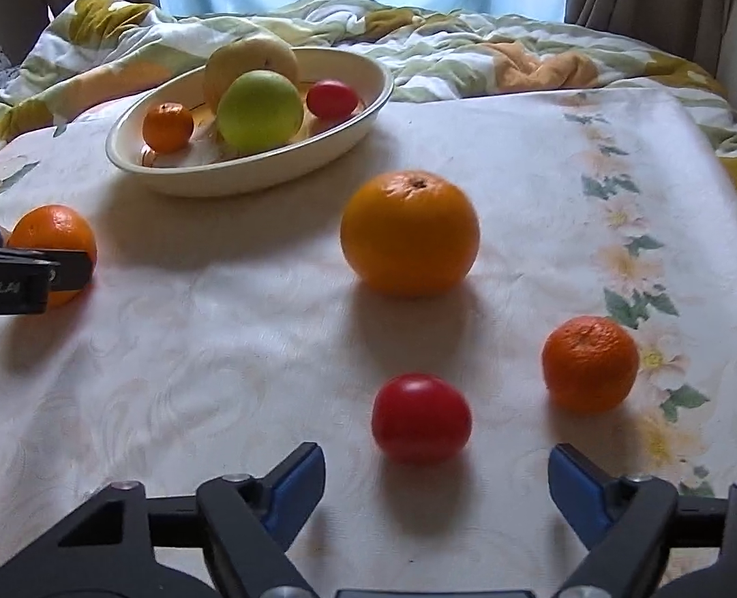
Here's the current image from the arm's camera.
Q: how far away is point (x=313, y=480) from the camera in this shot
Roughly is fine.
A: 12 centimetres.
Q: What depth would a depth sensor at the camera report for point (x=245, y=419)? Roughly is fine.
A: 18 centimetres.
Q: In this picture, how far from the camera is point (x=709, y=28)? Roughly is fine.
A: 97 centimetres.
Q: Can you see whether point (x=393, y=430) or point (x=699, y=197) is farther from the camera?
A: Point (x=699, y=197).
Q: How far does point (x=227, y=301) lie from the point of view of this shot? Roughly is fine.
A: 23 centimetres.
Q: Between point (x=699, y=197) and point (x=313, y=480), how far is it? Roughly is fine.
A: 27 centimetres.
